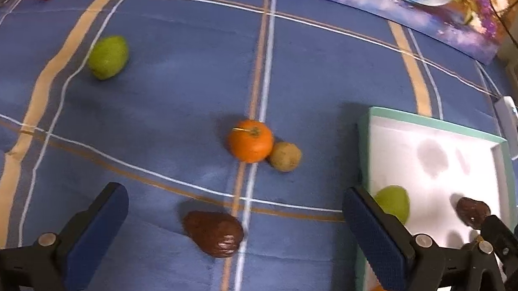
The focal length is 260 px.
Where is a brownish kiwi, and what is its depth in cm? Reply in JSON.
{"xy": [284, 156], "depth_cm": 20.1}
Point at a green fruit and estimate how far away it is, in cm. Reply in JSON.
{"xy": [108, 57], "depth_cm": 22.7}
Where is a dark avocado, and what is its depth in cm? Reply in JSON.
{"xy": [213, 233], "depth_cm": 16.3}
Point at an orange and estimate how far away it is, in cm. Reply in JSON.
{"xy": [250, 141], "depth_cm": 19.8}
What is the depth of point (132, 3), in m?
0.302
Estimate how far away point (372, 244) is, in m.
0.076
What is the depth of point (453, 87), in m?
0.287
